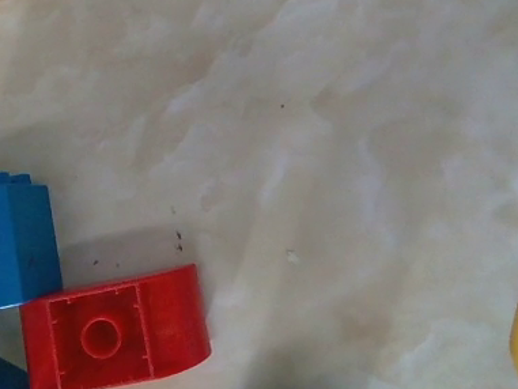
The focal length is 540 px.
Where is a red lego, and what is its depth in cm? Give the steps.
Pixel: (136, 329)
Edge pixels: (27, 352), (202, 316)
Size in the image = √((202 - 27)² + (352 - 316)²) = 179 px
True size ≈ 5.9 cm
Depth = focal length × true size / size in the image = 540 × 5.9 / 179 = 17.8 cm
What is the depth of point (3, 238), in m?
0.168
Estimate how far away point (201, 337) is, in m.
0.181
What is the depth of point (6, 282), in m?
0.166
